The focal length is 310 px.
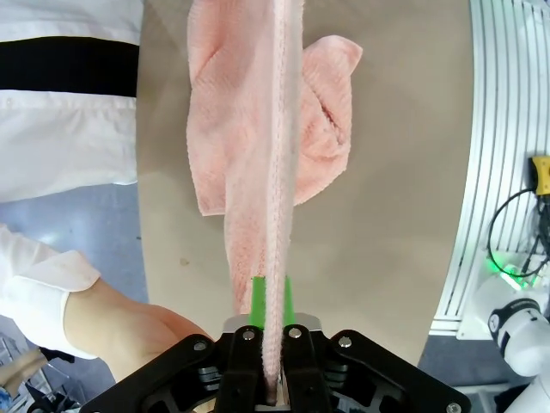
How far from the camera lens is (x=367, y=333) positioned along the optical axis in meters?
0.553

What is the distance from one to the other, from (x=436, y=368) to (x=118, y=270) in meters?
2.090

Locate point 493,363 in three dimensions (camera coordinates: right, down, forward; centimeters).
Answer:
(141.5, 97.9, 148.0)

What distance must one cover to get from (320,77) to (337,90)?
3.2 centimetres

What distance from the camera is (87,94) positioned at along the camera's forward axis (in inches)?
16.57

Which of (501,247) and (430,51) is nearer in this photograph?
(430,51)

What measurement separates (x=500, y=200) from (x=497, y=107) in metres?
0.204

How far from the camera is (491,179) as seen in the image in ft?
1.830

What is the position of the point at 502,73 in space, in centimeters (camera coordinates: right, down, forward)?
(48.8, -29.5, 49.2)

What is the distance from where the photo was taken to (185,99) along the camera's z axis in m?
0.516

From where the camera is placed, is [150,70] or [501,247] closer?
[150,70]

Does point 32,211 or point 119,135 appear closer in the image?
point 119,135

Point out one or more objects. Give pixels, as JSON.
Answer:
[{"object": "towel", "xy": [274, 173]}]

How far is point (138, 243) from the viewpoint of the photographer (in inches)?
66.21

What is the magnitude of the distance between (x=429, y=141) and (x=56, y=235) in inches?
90.95

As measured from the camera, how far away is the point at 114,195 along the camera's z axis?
1.636 m

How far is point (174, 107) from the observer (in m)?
0.524

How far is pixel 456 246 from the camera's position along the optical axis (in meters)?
0.610
